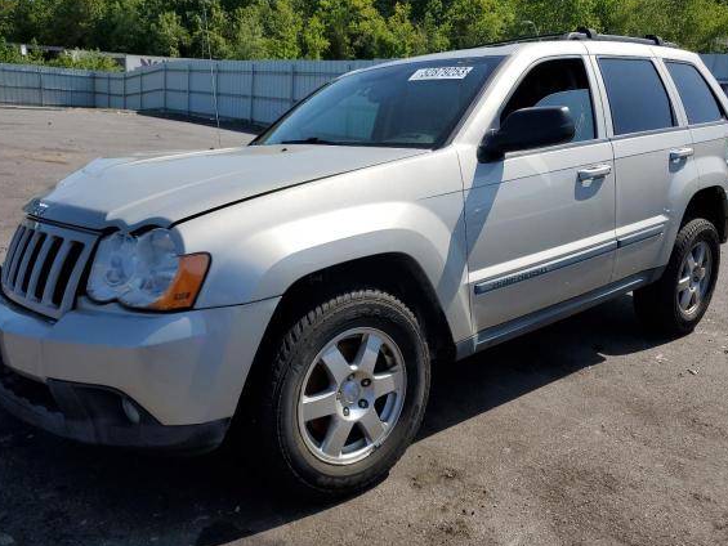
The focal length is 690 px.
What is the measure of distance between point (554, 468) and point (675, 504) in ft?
1.61

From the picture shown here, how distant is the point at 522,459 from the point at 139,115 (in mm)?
32311

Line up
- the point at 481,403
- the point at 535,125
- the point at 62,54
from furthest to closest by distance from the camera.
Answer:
the point at 62,54
the point at 481,403
the point at 535,125

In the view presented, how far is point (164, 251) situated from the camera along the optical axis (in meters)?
2.28

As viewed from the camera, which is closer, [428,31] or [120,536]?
[120,536]

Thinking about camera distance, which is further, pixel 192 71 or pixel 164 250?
pixel 192 71

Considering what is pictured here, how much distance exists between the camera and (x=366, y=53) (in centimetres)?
6240

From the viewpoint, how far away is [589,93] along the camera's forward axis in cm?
375

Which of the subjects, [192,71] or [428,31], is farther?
[428,31]

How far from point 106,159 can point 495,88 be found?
1.93 metres

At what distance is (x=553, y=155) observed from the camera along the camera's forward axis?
336 centimetres

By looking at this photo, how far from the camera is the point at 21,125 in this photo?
71.2 ft

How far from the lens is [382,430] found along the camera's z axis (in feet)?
9.11

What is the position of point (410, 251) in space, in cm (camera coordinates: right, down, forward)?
(18, -8, 273)

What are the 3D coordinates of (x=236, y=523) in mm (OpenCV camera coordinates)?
(-475, 932, 2561)

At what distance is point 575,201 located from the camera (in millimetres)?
3461

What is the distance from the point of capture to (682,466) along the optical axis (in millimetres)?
3076

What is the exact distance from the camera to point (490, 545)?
2494 millimetres

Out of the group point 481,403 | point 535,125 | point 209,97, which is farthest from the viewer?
point 209,97

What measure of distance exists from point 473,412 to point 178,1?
7483 centimetres

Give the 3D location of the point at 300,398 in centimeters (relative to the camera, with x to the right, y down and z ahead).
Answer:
(-23, 45, 249)

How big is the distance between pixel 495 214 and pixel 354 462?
124 centimetres

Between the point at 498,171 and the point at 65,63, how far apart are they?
50300 millimetres
